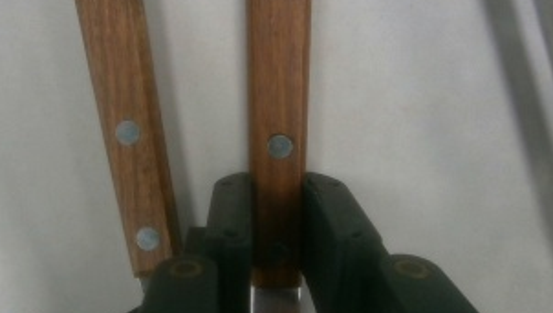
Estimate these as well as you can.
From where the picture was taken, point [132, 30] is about 9.3 centimeters away.
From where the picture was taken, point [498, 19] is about 10.8 centimeters away.
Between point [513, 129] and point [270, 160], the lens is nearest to point [270, 160].
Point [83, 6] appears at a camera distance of 9.2 centimeters.
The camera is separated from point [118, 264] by 10.7 centimeters.
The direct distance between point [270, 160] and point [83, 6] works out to 5.8 centimeters.
